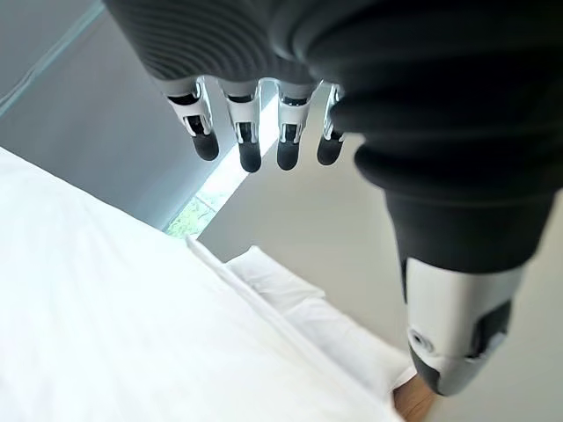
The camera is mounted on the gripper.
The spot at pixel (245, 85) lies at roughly 5.1 inches from the camera.
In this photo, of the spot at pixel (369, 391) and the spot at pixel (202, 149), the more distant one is the spot at pixel (369, 391).
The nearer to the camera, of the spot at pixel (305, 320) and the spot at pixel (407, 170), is the spot at pixel (407, 170).
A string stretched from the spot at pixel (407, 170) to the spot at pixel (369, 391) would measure 29.3 inches.
